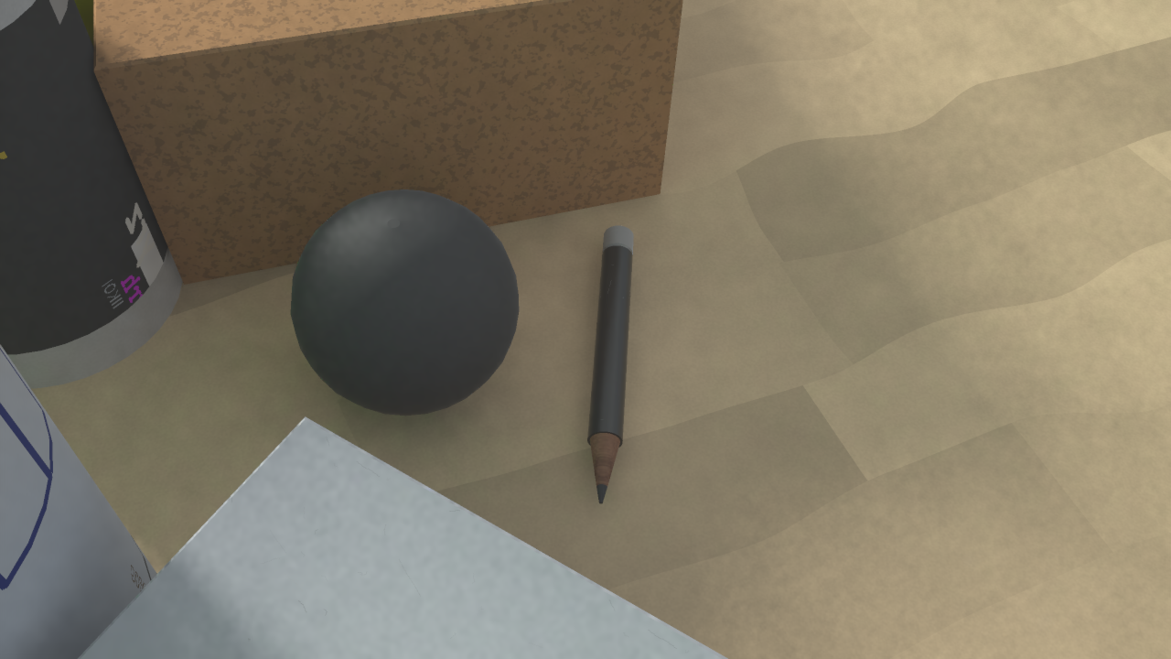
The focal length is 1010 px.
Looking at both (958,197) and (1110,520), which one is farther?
(958,197)

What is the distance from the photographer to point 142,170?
0.261m

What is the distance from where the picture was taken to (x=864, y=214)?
323 mm

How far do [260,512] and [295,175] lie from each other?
0.146 metres

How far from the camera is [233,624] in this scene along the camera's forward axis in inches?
5.55

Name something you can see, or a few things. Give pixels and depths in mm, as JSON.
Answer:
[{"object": "pen", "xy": [610, 354], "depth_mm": 273}]

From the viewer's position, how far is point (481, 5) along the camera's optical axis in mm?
256

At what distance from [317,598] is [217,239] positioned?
169 mm

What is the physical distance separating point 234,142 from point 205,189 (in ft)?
0.059

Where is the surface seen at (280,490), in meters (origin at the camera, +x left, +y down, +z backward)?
(0.046, 0.024, -0.154)

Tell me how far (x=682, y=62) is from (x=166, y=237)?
18.9cm

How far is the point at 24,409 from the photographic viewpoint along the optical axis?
0.140 metres

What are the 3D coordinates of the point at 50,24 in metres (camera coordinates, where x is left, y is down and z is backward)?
(0.115, -0.066, -0.218)

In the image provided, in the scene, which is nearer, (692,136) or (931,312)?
(931,312)

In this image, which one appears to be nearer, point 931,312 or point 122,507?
point 122,507

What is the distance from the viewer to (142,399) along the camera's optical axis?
0.271 m

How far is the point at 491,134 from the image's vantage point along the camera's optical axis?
0.285 m

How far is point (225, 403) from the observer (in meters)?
0.271
